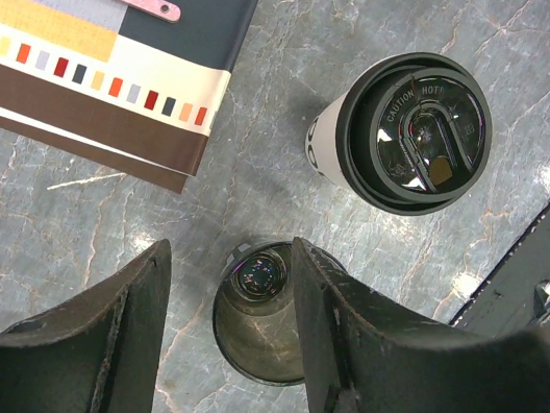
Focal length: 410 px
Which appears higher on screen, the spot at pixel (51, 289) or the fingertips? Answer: In the picture, the fingertips appear higher than the spot at pixel (51, 289).
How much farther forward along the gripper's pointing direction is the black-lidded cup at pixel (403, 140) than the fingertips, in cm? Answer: Looks like 7.6 cm.
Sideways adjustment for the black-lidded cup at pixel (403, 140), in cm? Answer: That's 8.9 cm to the right.
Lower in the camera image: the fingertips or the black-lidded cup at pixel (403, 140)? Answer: In the camera image, the fingertips appear lower than the black-lidded cup at pixel (403, 140).
